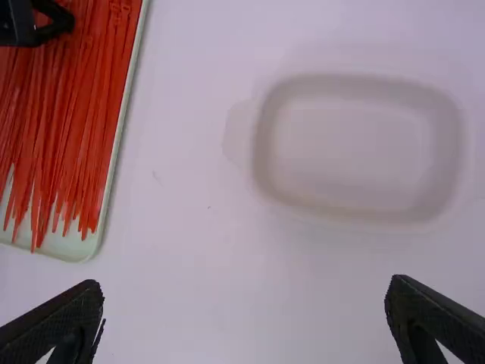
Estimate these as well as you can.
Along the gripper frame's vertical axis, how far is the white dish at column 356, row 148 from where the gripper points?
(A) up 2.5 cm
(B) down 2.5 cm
B
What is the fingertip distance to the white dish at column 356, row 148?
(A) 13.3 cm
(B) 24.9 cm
B
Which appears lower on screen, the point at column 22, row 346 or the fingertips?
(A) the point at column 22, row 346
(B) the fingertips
A
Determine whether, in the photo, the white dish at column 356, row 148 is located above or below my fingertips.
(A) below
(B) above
B
